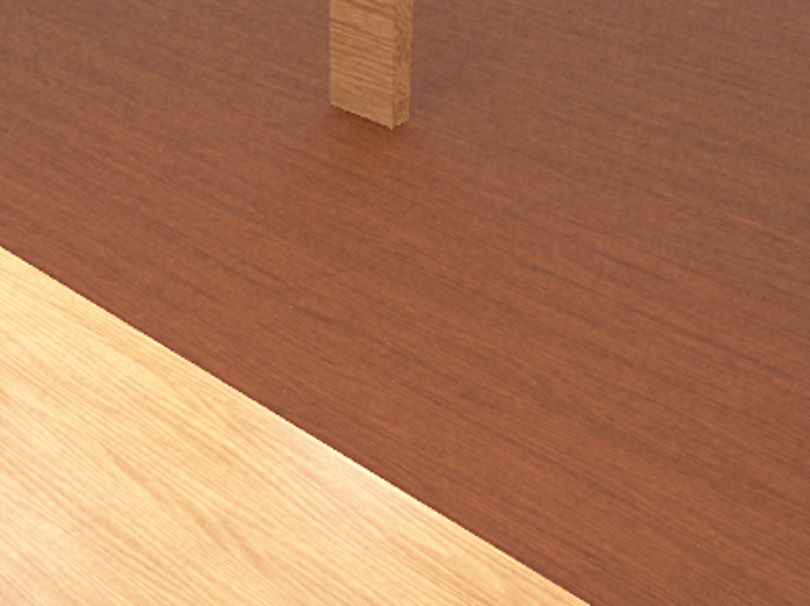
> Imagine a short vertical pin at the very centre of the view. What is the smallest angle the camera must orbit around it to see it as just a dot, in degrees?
approx. 60 deg
